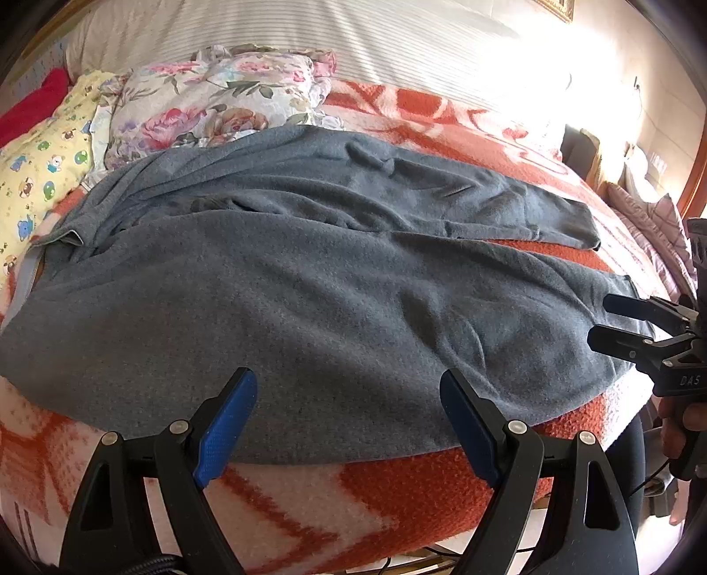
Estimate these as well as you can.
From the viewpoint of this photo, the surface at (275, 378) is 17.4cm away.
The surface at (213, 376) is at a depth of 16.7cm.
Between the surface at (472, 87) and the surface at (499, 427), the greater distance from the camera belongs to the surface at (472, 87).
As the crow flies, the surface at (234, 329) to the surface at (510, 93) is 87.0cm.
The surface at (234, 329) lies at roughly 18.7cm from the camera.
The estimated depth of the surface at (510, 93) from the camera is 50.4cm.
As the crow flies, the surface at (546, 231) to the surface at (499, 427) is 35.0cm.
The distance between the lens and the surface at (546, 231) is 29.9cm.
